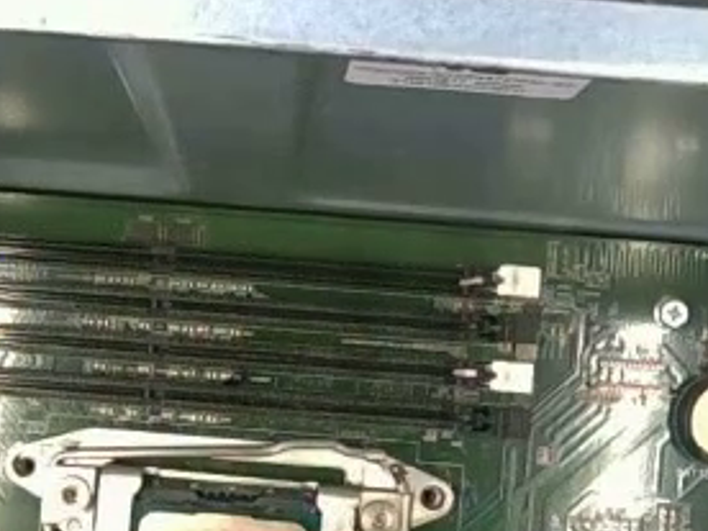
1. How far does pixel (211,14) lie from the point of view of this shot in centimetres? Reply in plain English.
Pixel (211,14) has a depth from the camera of 8.8 cm.
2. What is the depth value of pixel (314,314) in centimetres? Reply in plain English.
From the lens, pixel (314,314) is about 23.4 cm away.
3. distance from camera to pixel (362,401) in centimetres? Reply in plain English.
The distance from the camera to pixel (362,401) is 23.3 cm.
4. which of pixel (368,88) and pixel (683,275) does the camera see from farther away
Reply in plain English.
In terms of distance to the camera, between pixel (368,88) and pixel (683,275) the larger belongs to pixel (683,275).
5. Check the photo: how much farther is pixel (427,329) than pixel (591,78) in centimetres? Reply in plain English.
Depth-wise, pixel (427,329) exceeds pixel (591,78) by 14.2 cm.
